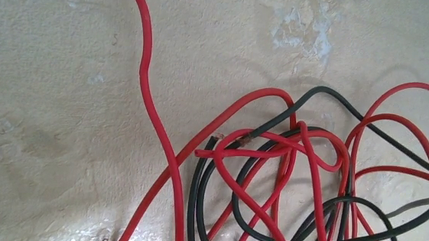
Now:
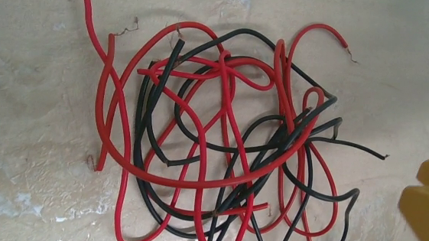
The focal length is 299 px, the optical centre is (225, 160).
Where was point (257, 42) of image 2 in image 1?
[328, 105]
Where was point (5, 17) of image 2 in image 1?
[23, 64]
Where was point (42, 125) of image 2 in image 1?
[54, 210]
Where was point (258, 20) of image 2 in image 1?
[332, 78]
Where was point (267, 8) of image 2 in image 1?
[344, 65]
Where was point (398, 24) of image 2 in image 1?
out of view
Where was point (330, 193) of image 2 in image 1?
out of view
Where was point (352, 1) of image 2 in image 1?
out of view
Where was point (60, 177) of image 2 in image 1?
out of view
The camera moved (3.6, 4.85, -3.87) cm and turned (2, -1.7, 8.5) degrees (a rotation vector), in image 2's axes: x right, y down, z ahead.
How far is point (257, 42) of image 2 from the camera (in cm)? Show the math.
Same point in image 1: (328, 105)
Lens distortion: small
Without the rotation = (328, 105) rotated by (-2, 1.7, -8.5) degrees = (329, 100)
Parallax in x = 329 - 257 = 72 px
Pixels from centre = 329 - 225 = 104 px
Depth = (focal length · move right - pixels from centre · move ahead) / parallax = (299 · 3.6 - 104 · (-3.87)) / 72 = (1076.4 - (-402.48)) / 72 = 1478.88 / 72 = 20.5 cm
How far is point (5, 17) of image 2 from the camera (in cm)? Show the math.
Same point in image 1: (23, 64)
Lens distortion: small
Without the rotation = (23, 64) rotated by (-2, 1.7, -8.5) degrees = (27, 106)
Parallax in y = 106 - 17 = 89 px
Pixels from centre = 106 - 160 = -54 px
Depth = (focal length · move down - pixels from centre · move ahead) / parallax = (299 · 4.85 - (-54) · (-3.87)) / 89 = (1450.15 - 208.98) / 89 = 1241.17 / 89 = 13.9 cm
